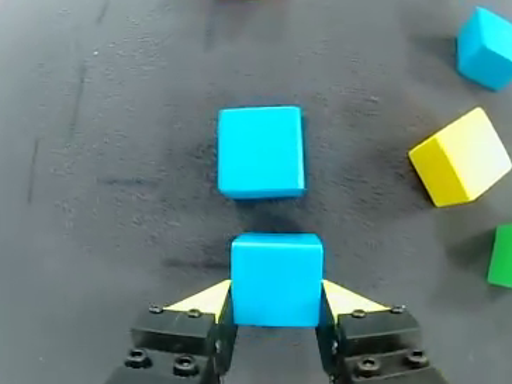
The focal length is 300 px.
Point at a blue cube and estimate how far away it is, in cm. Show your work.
Location: (276, 267)
Endpoints: (232, 279), (322, 279)
Apparent size = 322 − 232 = 90 px
True size ≈ 3.1 cm
Distance from the camera = focal length × true size ÷ apparent size = 300 × 3.1 ÷ 90 = 10.3 cm
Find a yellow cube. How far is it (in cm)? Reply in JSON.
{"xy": [463, 159], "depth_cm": 9.8}
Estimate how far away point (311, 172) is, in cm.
13.1
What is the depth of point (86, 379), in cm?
11.4
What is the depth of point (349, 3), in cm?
14.7
